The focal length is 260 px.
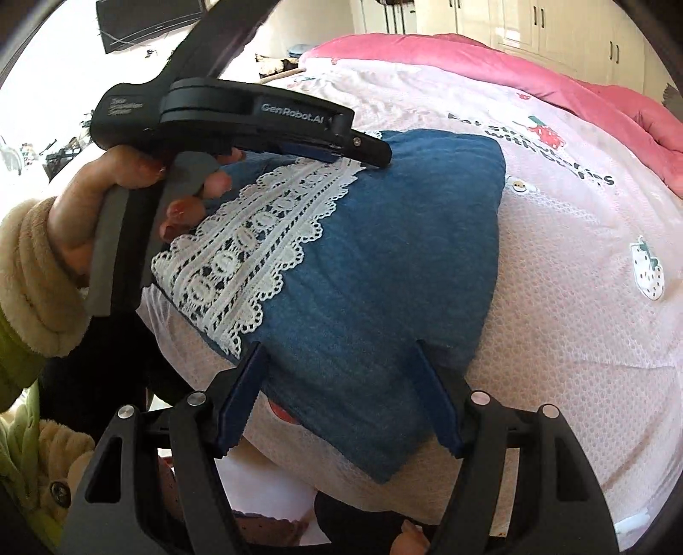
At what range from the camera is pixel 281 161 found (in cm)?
19.1

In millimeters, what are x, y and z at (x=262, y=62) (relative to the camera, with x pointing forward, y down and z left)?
(1294, -1533, 537)

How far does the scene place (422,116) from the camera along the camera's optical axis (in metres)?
0.294

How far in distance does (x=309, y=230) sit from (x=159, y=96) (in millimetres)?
106

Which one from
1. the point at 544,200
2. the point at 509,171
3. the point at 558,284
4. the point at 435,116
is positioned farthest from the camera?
the point at 435,116

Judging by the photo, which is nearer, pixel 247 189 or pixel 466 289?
pixel 466 289

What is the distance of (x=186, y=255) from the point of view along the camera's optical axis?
5.19 inches

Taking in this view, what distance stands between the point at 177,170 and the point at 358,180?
0.109 meters

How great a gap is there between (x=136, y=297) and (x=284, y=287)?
10.3 centimetres

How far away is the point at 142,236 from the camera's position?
0.382ft

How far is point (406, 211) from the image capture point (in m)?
0.137

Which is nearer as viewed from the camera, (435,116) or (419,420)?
(419,420)

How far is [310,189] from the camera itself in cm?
16.1

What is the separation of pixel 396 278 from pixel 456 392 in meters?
0.061

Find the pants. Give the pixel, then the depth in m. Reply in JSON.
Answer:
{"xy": [384, 256], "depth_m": 0.126}

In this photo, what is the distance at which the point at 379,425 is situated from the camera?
0.306 feet

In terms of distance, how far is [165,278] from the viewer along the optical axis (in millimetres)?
127

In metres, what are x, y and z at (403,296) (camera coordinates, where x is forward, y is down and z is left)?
(0.117, 0.006, -0.029)
